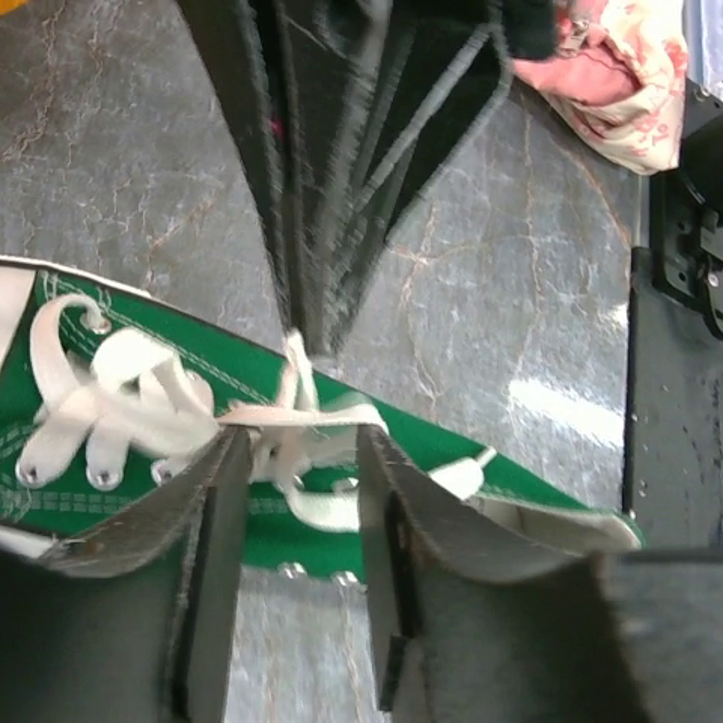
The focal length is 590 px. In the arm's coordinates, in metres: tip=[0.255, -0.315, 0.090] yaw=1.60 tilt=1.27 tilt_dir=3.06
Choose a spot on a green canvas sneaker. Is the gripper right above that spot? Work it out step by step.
Green canvas sneaker: at (6, 399)
Going straight down, the gripper lands at: (301, 437)
Offset right in the picture ≈ -0.074 m
Offset up in the picture ≈ 0.012 m
Picture right, in the arm's axes = (cos(yaw), sin(yaw)) = (cos(1.60), sin(1.60)) = (-0.029, 1.000)
Picture up, in the arm's axes = (-sin(yaw), cos(yaw)) = (-1.000, -0.029)
Move = offset right * picture right + offset up * picture up = -0.074 * (-0.029, 1.000) + 0.012 * (-1.000, -0.029) = (-0.010, -0.074) m
New position = tip + move = (0.255, -0.315) + (-0.010, -0.074) = (0.245, -0.389) m
Length of the move = sqrt((-0.010)^2 + (-0.074)^2) = 0.075 m
Lined up (within 0.02 m)? 0.075 >= 0.02, so no
